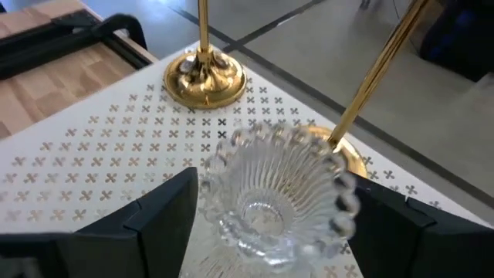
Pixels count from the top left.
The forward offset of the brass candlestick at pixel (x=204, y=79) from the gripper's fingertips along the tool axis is 3.8 inches.
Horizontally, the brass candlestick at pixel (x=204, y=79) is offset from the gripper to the left.
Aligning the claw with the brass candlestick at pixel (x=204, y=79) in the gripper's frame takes 1.6 inches to the left and 1.1 inches up.
